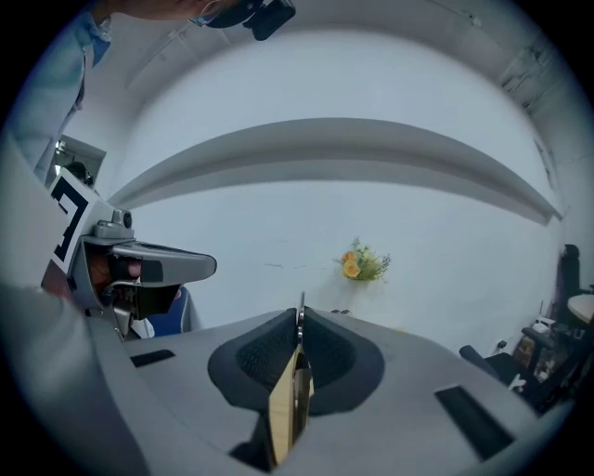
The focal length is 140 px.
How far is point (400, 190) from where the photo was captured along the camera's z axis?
488 millimetres

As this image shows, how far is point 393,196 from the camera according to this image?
492mm

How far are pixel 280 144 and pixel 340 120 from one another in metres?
0.266

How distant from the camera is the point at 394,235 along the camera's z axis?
1.579 ft

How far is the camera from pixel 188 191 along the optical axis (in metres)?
0.674

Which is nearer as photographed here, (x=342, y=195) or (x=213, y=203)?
(x=342, y=195)

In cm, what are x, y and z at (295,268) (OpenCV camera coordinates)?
(-1.0, 11.8, 53.8)

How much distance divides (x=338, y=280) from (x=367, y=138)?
0.569 meters

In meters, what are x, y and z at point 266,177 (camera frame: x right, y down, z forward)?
(-0.140, -0.271, 0.588)

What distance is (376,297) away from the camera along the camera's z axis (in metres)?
0.478

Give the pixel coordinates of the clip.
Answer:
[301, 305]

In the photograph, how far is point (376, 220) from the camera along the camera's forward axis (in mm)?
498

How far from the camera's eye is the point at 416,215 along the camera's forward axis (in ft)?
1.540

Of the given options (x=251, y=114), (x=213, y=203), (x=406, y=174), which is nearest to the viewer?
(x=251, y=114)

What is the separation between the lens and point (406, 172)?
1.593ft

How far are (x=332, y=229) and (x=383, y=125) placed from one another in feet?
1.414

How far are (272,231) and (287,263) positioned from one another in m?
0.145

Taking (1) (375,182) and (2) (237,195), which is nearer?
(1) (375,182)
